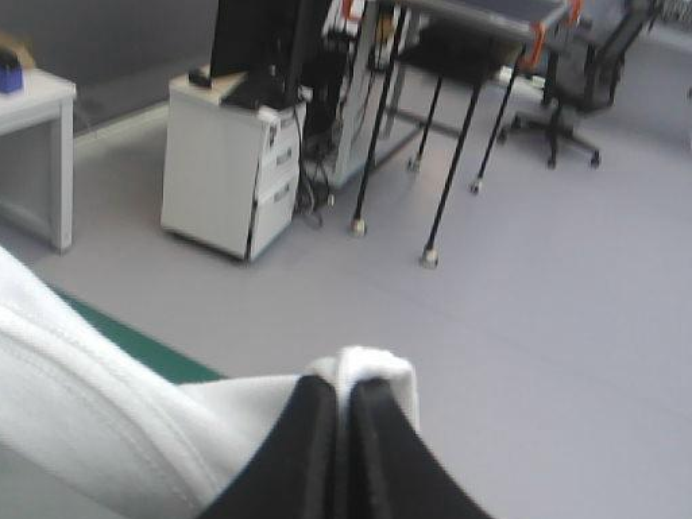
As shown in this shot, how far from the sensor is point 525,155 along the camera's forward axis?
3.737 meters

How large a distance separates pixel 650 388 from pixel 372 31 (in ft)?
5.100

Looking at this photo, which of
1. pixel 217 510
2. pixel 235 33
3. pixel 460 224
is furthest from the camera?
pixel 460 224

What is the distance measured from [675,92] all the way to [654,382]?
2560mm

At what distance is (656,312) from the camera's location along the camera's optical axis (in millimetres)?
2600

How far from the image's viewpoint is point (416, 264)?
251.9 centimetres

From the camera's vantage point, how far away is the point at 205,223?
2.251 metres

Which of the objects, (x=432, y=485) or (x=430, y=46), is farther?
(x=430, y=46)

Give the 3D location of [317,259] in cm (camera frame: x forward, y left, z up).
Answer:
(241.5, 10.3, 0.0)

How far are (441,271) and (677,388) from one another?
0.867 m

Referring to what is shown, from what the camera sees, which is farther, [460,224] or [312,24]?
[460,224]

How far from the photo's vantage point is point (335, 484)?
0.351 ft

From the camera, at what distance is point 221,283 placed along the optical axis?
218.4 centimetres

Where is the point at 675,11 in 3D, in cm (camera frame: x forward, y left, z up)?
(378.5, -184.6, 139.5)

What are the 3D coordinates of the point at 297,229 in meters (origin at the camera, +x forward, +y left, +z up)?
(2.551, 0.187, 0.114)

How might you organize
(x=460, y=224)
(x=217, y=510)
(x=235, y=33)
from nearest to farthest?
(x=217, y=510), (x=235, y=33), (x=460, y=224)

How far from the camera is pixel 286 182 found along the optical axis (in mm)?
2308

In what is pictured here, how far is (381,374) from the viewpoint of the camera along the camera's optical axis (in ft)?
0.389

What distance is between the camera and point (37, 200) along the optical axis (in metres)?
2.119

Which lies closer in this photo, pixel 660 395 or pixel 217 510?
pixel 217 510

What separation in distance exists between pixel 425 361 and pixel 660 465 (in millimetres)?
701

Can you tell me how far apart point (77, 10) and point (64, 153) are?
80.0cm

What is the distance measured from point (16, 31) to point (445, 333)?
70.05 inches
